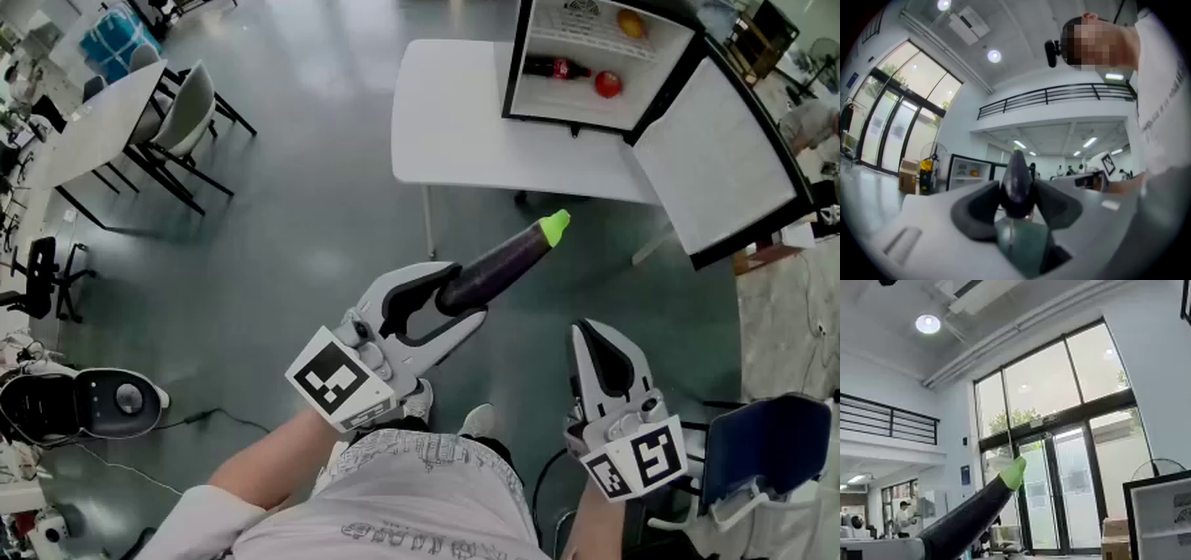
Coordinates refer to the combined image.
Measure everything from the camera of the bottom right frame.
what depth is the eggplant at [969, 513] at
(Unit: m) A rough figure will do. Roughly 0.17 m.
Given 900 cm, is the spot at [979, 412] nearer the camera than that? Yep.
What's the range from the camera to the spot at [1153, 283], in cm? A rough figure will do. Roughly 330 cm.
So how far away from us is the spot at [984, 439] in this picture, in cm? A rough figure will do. Roughly 481 cm.
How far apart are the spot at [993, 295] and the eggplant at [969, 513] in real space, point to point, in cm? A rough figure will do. Roughly 456 cm.
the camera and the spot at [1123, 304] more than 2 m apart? Yep.
